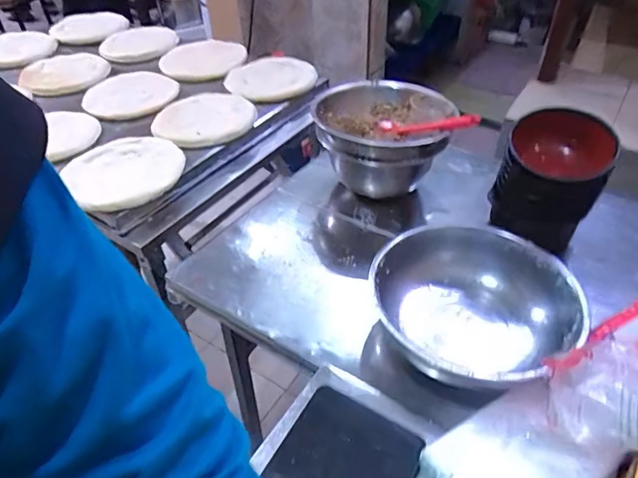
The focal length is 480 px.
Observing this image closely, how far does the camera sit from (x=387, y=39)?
2151 millimetres

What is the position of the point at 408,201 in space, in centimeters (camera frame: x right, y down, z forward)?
(16.2, -6.9, 87.4)

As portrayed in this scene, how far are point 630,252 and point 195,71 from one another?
944mm

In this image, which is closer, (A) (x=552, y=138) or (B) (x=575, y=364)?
(B) (x=575, y=364)

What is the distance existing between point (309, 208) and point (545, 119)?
0.40 metres

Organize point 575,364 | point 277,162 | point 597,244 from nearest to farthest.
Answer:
point 575,364 → point 597,244 → point 277,162

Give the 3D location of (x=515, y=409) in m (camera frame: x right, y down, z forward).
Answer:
(0.218, 0.189, 0.535)

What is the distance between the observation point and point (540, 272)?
64.9cm

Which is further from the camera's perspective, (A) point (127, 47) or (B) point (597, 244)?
(A) point (127, 47)

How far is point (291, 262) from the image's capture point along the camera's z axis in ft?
2.48

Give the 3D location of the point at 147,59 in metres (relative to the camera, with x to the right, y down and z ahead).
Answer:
(-0.423, -0.443, 1.192)

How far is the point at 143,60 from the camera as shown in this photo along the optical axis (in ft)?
3.89

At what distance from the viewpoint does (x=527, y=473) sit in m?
0.48

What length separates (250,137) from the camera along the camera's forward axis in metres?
0.93

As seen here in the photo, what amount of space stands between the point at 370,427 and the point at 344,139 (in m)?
0.43

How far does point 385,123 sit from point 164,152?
1.296ft

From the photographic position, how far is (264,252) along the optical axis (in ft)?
2.53

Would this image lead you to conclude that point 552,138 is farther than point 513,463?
Yes

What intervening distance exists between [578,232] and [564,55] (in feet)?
6.62

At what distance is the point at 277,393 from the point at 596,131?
22.65 inches

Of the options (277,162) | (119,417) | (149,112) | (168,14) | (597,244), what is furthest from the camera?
(168,14)

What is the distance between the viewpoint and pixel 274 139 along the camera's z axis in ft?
3.19

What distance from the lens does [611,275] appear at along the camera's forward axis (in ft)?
2.50
